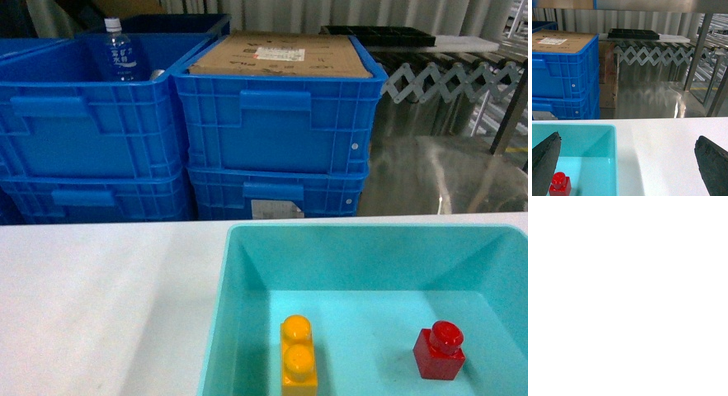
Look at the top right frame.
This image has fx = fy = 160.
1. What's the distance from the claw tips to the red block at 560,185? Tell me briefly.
The distance from the fingertips to the red block at 560,185 is 25.0 cm.
